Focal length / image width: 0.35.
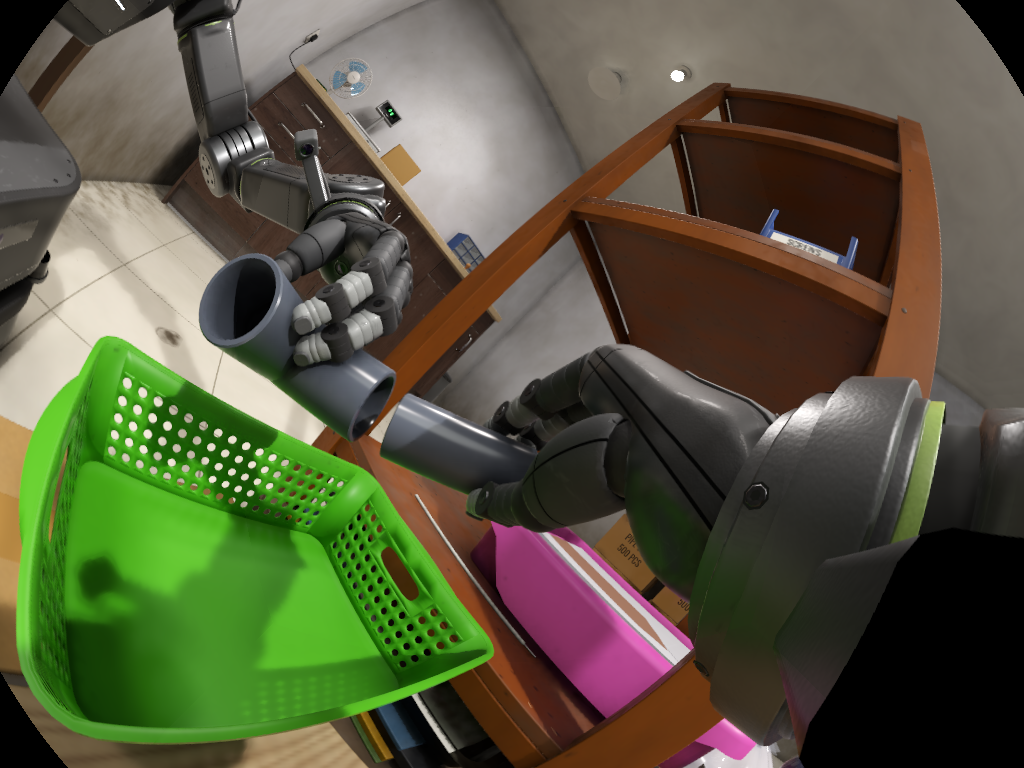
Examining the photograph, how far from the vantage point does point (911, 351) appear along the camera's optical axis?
18.2 centimetres

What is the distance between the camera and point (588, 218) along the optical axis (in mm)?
541

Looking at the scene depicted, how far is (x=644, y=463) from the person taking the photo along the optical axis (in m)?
0.063

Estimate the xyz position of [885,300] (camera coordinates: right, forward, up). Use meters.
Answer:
(0.406, 0.222, 0.091)

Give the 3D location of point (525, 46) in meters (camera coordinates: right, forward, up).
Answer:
(0.107, 1.899, 2.677)

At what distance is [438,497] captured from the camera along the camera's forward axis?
56.8 cm

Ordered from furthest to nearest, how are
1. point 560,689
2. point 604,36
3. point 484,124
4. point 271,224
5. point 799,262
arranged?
point 484,124
point 604,36
point 271,224
point 799,262
point 560,689

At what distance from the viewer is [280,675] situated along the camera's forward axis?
0.145 meters

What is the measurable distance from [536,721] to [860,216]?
953mm

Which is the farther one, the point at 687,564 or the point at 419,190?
the point at 419,190

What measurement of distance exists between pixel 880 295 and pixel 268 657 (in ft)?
2.115

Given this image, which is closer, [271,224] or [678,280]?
[678,280]

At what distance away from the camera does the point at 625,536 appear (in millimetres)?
1642

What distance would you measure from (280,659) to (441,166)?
2.705 metres

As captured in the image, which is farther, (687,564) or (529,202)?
(529,202)

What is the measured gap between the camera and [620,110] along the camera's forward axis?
6.490 ft

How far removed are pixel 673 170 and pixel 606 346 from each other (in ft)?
9.294

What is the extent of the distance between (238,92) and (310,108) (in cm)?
136.0

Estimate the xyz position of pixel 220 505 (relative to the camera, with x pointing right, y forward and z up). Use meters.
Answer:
(-0.255, 0.223, -0.106)

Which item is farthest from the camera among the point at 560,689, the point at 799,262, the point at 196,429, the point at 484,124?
the point at 484,124

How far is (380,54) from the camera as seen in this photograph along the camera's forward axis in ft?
4.869

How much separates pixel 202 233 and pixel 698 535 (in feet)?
6.644

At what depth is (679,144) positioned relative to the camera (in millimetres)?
649
